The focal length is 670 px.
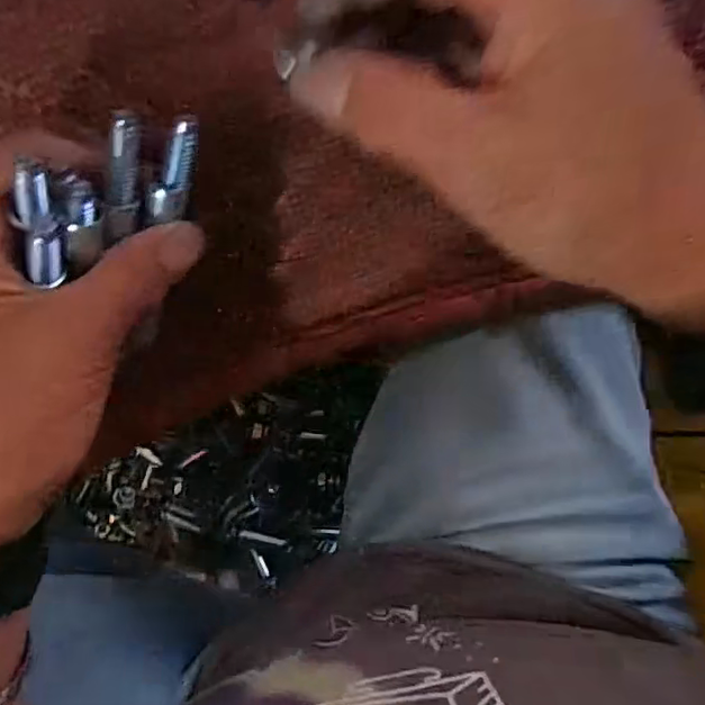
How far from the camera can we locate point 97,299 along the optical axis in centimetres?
19.5

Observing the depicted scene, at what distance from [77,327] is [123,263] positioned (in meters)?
0.024

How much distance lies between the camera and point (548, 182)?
0.555ft

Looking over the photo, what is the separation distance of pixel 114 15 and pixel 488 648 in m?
0.314

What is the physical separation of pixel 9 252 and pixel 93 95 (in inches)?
2.56

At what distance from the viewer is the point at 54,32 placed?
8.25 inches

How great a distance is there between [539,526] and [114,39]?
0.284 m

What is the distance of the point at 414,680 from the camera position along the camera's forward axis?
8.78 inches

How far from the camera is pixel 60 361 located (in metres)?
0.189

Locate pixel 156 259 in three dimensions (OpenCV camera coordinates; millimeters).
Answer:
(-62, -29, 205)

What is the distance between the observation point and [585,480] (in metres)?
0.340

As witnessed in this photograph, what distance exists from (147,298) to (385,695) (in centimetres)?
15.0

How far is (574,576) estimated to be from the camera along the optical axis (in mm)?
338

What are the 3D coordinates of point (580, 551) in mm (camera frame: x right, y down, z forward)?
(107, 97, 339)

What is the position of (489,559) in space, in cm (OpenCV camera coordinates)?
(6.8, 10.7, 35.0)

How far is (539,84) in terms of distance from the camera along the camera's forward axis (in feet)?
0.538

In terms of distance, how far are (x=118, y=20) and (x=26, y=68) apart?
1.32 inches

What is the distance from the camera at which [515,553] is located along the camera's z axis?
1.137 feet
